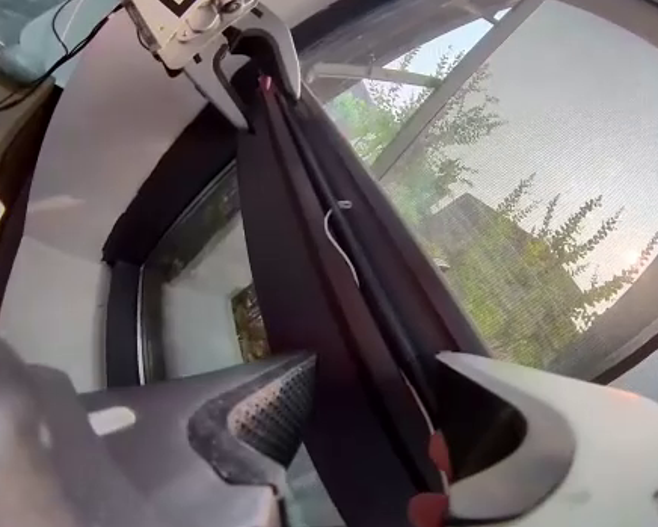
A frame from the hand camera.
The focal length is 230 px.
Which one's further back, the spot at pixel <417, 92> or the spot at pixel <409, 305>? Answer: The spot at pixel <417, 92>.
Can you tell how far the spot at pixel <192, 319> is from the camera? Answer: 0.78 meters.
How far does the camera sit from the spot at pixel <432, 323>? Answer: 0.10 meters.
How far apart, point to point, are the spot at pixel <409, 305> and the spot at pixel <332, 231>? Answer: 0.06 meters.
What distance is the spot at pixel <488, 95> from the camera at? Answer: 0.36 meters.
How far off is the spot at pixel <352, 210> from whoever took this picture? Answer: 0.13 meters.
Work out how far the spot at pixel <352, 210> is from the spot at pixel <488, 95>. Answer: 0.53 meters.
